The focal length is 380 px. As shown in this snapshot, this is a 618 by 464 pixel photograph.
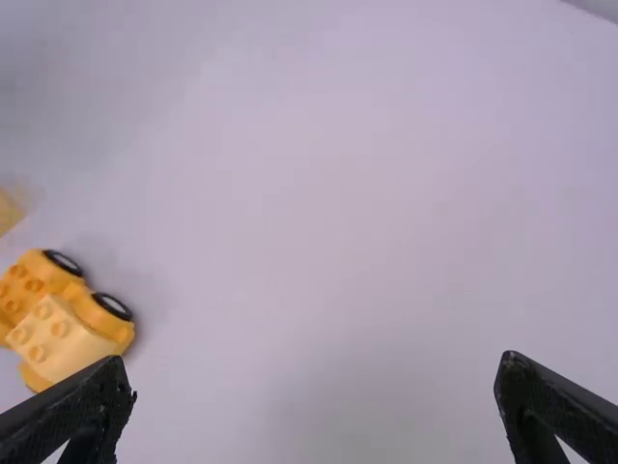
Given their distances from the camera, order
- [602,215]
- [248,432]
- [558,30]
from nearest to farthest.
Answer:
[248,432], [602,215], [558,30]

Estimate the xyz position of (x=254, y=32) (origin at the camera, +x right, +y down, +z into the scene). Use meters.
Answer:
(-0.047, -0.170, 0.314)

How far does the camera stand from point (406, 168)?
0.867 feet

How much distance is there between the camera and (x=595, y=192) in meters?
0.248

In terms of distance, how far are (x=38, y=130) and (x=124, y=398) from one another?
295 millimetres

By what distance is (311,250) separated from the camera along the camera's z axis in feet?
0.823

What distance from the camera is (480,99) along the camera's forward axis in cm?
27.8

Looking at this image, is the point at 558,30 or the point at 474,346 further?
the point at 558,30

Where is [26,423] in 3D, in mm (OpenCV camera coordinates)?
(-48, 31, 63)

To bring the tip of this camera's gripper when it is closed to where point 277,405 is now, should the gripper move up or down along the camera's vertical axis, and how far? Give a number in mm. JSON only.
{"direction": "down", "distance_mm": 65}

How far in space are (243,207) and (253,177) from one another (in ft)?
0.078

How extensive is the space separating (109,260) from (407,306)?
0.202m

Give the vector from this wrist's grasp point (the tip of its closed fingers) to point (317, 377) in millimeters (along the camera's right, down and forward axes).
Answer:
(3, 49, 131)

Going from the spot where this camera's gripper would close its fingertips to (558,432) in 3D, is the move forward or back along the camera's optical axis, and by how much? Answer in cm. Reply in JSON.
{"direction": "back", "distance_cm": 2.4}

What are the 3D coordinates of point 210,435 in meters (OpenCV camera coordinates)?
(-0.059, 0.116, 0.220)

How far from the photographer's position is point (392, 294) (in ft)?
0.780

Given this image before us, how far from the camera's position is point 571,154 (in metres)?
0.259

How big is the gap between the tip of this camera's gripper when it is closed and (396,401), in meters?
0.146

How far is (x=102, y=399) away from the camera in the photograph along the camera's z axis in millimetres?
84

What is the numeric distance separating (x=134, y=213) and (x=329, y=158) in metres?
0.145

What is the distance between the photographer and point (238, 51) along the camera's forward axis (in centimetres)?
30.9

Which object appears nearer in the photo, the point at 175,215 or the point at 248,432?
the point at 248,432

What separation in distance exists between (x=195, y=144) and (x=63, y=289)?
132 millimetres

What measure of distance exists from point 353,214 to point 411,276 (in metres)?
0.056

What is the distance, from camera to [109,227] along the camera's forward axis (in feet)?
0.877

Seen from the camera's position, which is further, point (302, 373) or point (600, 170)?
point (600, 170)

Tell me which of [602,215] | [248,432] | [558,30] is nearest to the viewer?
[248,432]
